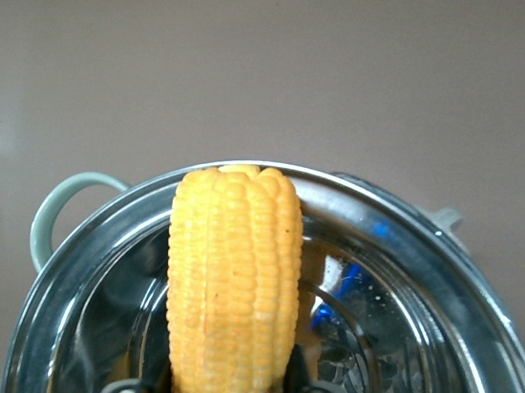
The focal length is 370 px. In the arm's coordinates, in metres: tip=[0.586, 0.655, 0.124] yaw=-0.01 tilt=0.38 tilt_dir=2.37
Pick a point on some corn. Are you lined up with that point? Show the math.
Corn: pixel (235, 233)
Going straight down, the gripper lands at: (233, 364)
Offset right in the picture ≈ 0.017 m
Offset up in the picture ≈ 0.053 m
Picture right, in the arm's axes = (cos(yaw), sin(yaw)) = (cos(-0.01), sin(-0.01)) = (1.000, -0.010)
Picture up, in the arm's axes = (-sin(yaw), cos(yaw)) = (0.010, 1.000)
Move = offset right × picture right + offset up × picture up = 0.017 × (1.000, -0.010) + 0.053 × (0.010, 1.000) = (0.018, 0.053) m
Target = tip + move = (0.586, 0.655) + (0.018, 0.053) = (0.604, 0.708) m
Distance to move = √(0.018² + 0.053²) = 0.056 m
Lined up (within 0.02 m)? 0.056 ≥ 0.02, so no
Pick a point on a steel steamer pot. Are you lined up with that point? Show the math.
Steel steamer pot: pixel (403, 321)
Going straight down, the gripper lands at: (233, 364)
Offset right in the picture ≈ 0.075 m
Offset up in the picture ≈ 0.018 m
Picture right, in the arm's axes = (cos(yaw), sin(yaw)) = (cos(-0.01), sin(-0.01)) = (1.000, -0.010)
Picture up, in the arm's axes = (-sin(yaw), cos(yaw)) = (0.010, 1.000)
Move = offset right × picture right + offset up × picture up = 0.075 × (1.000, -0.010) + 0.018 × (0.010, 1.000) = (0.075, 0.017) m
Target = tip + move = (0.586, 0.655) + (0.075, 0.017) = (0.661, 0.672) m
Distance to move = √(0.075² + 0.017²) = 0.077 m
Lined up (within 0.02 m)? 0.077 ≥ 0.02, so no
